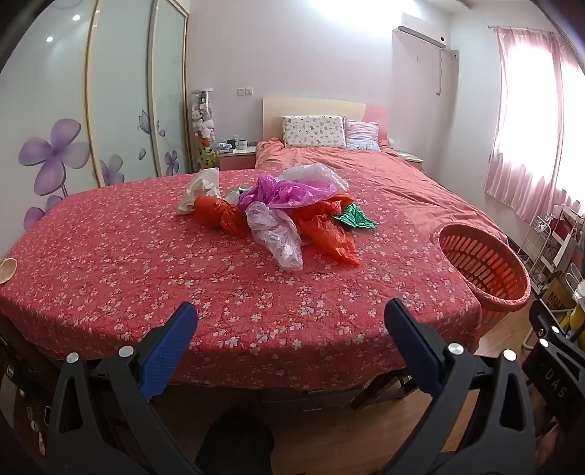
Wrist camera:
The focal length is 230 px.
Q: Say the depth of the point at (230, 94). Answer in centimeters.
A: Looks like 206.9 centimeters.
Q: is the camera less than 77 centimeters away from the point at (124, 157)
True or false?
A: False.
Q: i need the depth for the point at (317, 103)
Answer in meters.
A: 2.182 meters from the camera.
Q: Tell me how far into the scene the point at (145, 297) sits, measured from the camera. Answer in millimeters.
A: Around 238 millimeters.
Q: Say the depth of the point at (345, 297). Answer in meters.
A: 0.260 meters, roughly.
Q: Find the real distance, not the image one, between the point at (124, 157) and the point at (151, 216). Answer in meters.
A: Roughly 1.164 meters in a straight line.
